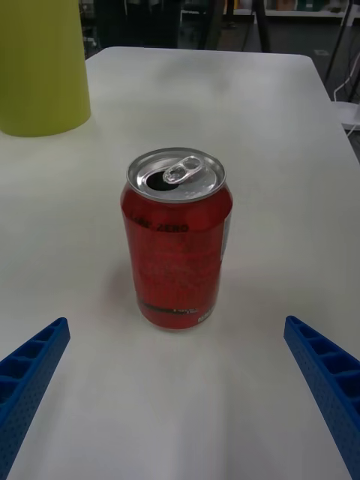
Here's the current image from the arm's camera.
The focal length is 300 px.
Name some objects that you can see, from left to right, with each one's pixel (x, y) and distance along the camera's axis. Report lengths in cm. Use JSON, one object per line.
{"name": "yellow-green container", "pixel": [43, 85], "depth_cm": 42.5}
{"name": "red soda can", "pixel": [176, 203], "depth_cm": 14.8}

